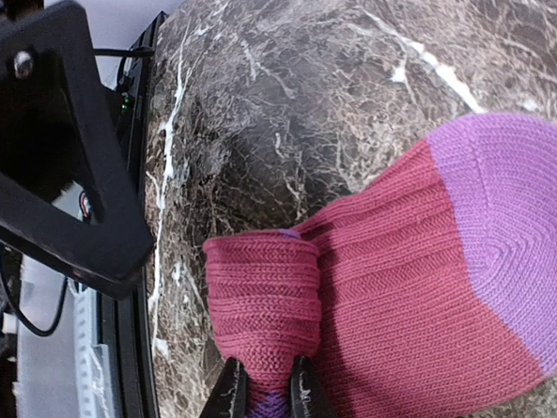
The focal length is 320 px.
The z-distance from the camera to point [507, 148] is 64 mm.
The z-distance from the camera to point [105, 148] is 76 mm.
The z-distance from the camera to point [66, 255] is 67 mm.
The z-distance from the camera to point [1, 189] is 58 mm.
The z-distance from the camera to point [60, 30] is 66 mm.
